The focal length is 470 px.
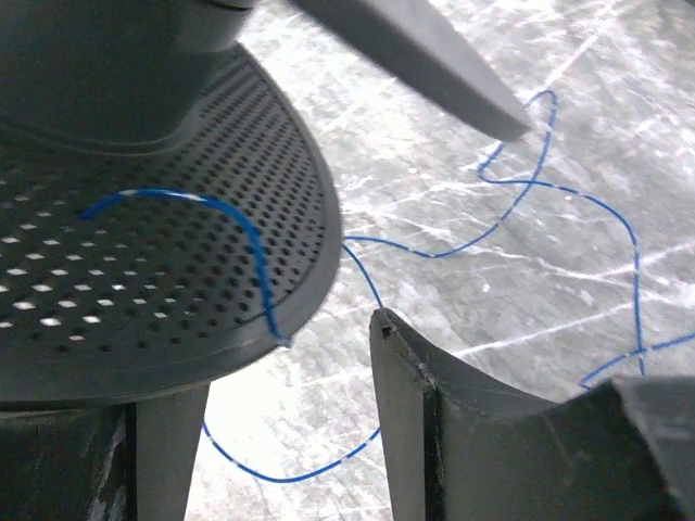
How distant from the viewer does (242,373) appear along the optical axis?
0.31 m

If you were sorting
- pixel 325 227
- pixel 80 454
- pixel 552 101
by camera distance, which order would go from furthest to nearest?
pixel 552 101 → pixel 325 227 → pixel 80 454

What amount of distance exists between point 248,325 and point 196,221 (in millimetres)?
27

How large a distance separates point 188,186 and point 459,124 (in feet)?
0.85

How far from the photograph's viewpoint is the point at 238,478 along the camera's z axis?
0.29 metres

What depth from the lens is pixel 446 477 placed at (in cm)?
6.7

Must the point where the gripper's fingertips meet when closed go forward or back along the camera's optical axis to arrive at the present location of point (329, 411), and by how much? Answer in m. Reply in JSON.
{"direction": "forward", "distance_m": 0.142}

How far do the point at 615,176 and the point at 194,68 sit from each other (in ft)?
0.91

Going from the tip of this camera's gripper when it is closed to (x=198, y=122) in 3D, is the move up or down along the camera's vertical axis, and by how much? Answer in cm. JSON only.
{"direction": "up", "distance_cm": 5.6}

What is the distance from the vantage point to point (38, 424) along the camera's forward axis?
0.168 ft

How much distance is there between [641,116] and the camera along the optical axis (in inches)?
11.99

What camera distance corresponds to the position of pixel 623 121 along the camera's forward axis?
306 mm

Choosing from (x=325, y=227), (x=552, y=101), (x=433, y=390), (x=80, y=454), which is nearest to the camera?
(x=80, y=454)

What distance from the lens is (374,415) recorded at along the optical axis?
0.28m

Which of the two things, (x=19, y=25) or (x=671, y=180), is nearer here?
(x=19, y=25)

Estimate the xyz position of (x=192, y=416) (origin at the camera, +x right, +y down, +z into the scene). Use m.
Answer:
(-0.038, 0.039, 0.114)

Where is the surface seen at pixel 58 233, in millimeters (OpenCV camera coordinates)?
(-51, -5, 79)

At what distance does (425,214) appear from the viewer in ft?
1.03

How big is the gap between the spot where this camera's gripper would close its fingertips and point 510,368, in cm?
17.5

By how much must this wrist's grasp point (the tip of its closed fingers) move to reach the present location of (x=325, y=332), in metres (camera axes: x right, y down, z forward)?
(0.002, 0.029, 0.157)

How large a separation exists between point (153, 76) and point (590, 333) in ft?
0.87

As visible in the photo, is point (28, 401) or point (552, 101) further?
point (552, 101)

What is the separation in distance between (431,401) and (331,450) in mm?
228

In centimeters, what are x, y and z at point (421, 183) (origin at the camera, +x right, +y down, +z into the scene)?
(4.9, -5.2, 32.1)

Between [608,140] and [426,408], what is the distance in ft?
0.95

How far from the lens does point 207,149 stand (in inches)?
4.88
